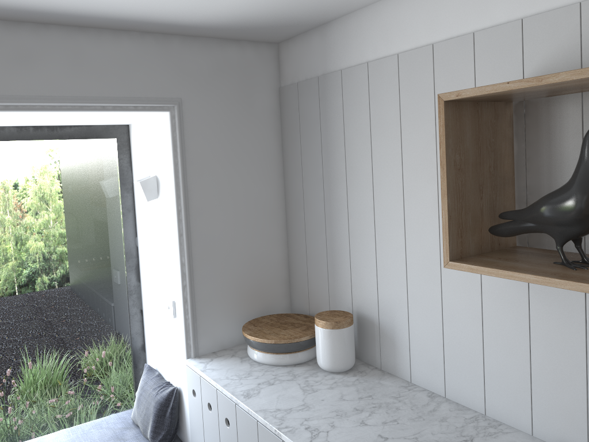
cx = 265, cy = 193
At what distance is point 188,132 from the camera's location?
7.24 ft

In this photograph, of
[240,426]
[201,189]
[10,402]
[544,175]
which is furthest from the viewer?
[10,402]

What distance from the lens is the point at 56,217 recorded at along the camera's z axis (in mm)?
2489

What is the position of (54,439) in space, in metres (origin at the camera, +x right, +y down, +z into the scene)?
(-0.99, 1.17, 2.41)

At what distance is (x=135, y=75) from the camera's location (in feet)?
6.81

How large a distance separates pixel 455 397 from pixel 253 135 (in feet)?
4.46

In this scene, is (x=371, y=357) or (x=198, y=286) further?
(x=198, y=286)

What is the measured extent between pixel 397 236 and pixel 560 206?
746 mm

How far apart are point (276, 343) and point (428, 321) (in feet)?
2.03

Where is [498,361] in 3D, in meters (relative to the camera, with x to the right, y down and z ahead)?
(0.71, 0.51, 1.55)

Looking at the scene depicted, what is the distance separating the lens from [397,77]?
1804mm

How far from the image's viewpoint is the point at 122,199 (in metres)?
2.65

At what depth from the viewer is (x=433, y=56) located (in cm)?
166

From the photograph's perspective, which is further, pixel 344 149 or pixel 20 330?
pixel 20 330

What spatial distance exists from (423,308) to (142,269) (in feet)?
4.88

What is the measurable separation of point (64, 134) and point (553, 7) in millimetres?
2099

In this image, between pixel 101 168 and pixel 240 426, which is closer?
pixel 240 426

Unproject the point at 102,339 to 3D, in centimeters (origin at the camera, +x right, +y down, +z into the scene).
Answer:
(-84, 75, 262)

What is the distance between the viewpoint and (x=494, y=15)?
1.48 metres

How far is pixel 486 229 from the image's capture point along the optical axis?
54.9 inches

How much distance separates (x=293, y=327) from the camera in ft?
7.24

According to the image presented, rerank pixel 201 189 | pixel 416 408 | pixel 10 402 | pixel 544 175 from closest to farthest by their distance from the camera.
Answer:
pixel 544 175 < pixel 416 408 < pixel 201 189 < pixel 10 402

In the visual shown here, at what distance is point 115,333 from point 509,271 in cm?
207
